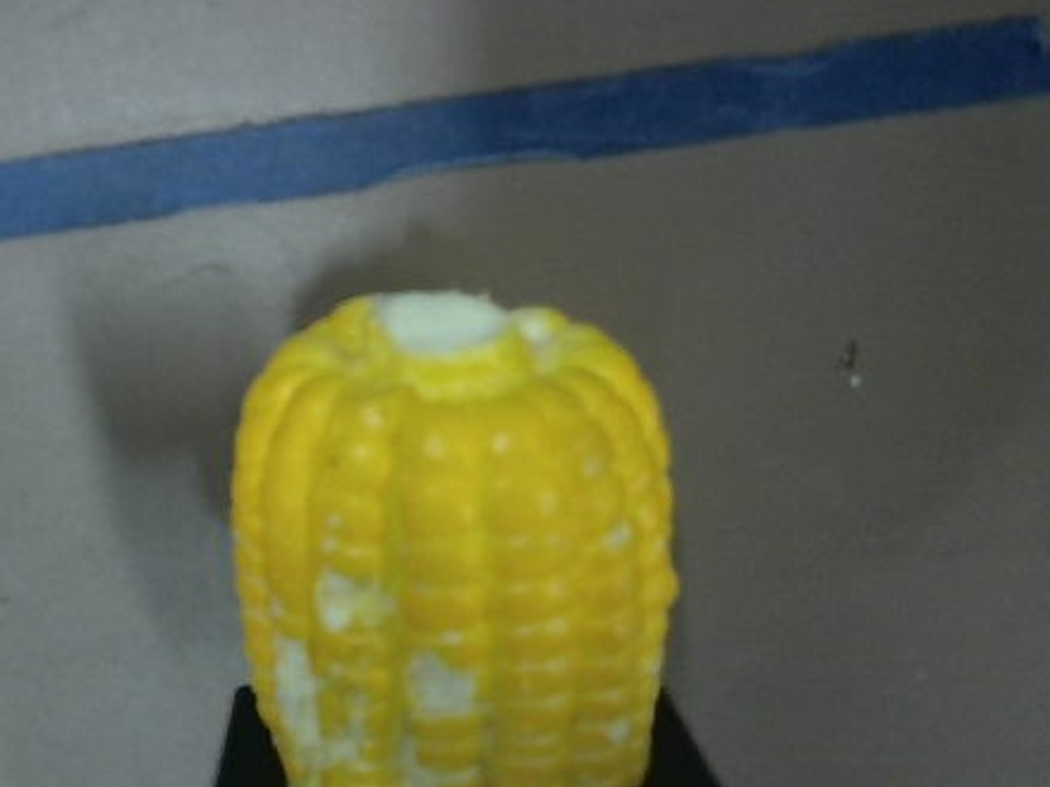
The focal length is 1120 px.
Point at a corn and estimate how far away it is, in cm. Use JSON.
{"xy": [453, 493], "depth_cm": 11.4}
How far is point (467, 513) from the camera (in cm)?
11.4
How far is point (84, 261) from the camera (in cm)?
14.7
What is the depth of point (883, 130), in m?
0.140
